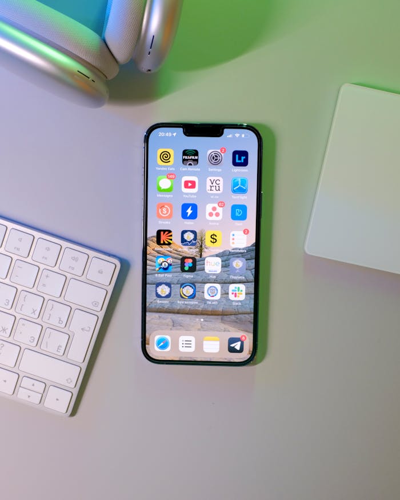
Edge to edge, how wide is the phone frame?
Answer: Close to 7.8 centimetres.
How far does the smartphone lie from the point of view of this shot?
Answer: 46.4 centimetres.
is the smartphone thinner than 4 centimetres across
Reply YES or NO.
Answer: NO
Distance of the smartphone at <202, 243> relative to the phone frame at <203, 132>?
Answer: Somewhere around 7.4 centimetres.
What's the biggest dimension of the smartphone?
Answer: Around 16.2 centimetres, longest side.
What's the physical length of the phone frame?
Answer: Probably 16.0 centimetres.
